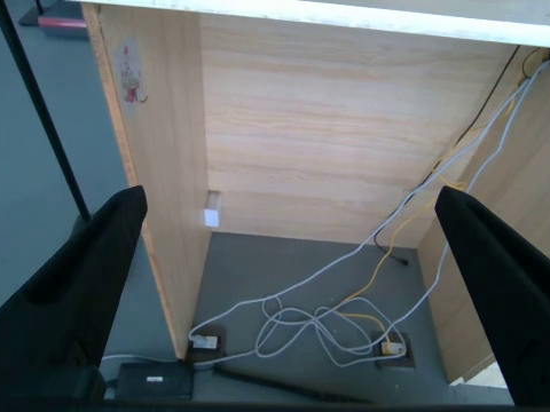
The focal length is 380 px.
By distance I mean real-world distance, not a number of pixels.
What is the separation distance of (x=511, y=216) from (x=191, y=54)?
31.76 inches

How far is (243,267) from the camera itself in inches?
50.06

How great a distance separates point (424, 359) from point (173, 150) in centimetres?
94.0

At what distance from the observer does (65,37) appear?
191.7 centimetres

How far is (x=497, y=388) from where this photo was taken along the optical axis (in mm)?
1074

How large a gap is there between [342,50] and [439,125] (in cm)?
33.4

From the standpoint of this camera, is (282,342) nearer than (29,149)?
Yes

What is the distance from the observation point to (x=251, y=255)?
130.1 centimetres

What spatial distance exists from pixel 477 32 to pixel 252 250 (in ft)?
3.492

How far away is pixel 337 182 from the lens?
1.164 metres

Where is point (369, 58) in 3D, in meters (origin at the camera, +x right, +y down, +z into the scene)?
(0.217, -0.334, 0.883)

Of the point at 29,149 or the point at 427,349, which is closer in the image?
the point at 427,349

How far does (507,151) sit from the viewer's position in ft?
3.077

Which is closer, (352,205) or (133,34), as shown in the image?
(133,34)

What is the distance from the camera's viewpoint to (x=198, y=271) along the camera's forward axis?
3.774 ft

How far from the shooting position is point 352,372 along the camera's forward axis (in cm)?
108.8

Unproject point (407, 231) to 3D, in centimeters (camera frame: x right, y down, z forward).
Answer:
(45.2, 9.0, 130.9)

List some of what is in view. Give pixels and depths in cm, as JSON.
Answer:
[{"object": "desk", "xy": [336, 126], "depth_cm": 101.6}]
